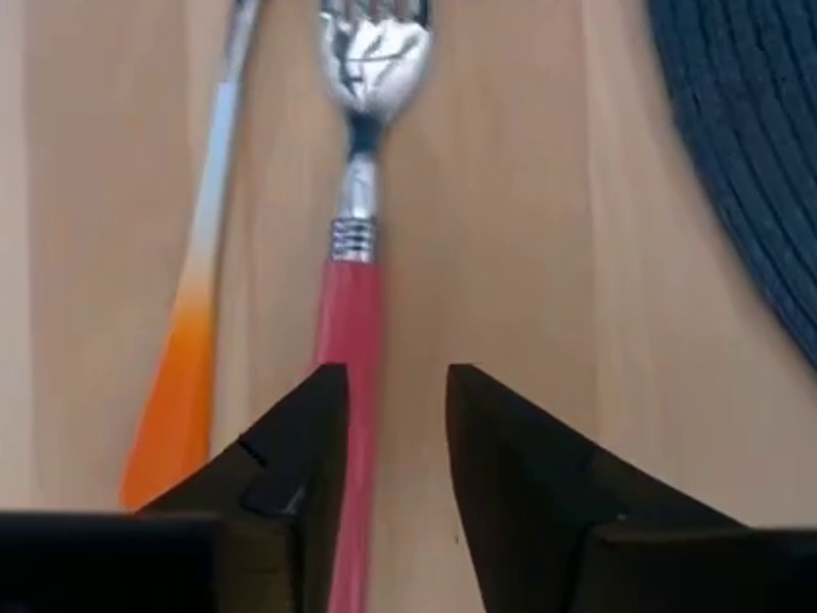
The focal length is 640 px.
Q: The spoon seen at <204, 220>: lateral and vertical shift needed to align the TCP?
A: 4.4 centimetres left, 1.6 centimetres up
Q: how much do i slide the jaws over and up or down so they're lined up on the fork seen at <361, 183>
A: 0.5 centimetres left, 2.7 centimetres up
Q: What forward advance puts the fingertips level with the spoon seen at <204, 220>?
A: 5.7 centimetres
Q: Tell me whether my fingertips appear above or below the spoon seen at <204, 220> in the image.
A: Below
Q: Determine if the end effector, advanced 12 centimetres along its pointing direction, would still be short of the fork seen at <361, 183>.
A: No
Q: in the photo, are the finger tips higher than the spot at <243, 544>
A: Yes
